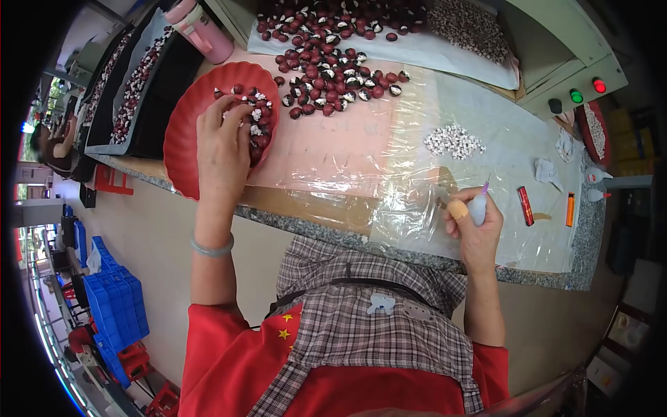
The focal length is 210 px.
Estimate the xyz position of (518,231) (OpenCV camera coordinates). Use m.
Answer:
(0.331, 0.040, 0.298)

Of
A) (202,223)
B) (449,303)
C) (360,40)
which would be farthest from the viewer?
(449,303)

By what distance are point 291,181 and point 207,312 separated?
0.236m

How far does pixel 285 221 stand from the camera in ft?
1.090

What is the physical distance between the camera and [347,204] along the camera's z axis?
0.318 meters

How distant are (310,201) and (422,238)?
0.595 ft

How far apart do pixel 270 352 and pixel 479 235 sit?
0.273 metres

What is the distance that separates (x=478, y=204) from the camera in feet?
0.702

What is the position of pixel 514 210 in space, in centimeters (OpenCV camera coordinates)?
(31.7, 0.1, 30.0)

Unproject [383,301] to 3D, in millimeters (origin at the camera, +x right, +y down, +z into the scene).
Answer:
(52, 117, 250)

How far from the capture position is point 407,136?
0.307 meters

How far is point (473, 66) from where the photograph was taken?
0.280 metres

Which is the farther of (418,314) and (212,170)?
(418,314)

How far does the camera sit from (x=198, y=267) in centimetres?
24.3

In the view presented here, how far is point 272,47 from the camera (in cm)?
30.7

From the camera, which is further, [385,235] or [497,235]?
[385,235]

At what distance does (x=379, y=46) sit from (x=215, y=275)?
1.492ft

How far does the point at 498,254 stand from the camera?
0.307 m

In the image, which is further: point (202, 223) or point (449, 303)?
point (449, 303)

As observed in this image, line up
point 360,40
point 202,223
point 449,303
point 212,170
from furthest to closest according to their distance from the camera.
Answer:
point 449,303
point 360,40
point 202,223
point 212,170

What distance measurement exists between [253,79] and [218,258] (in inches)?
12.05

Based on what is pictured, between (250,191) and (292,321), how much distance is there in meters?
0.219

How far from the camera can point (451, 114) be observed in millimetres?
304
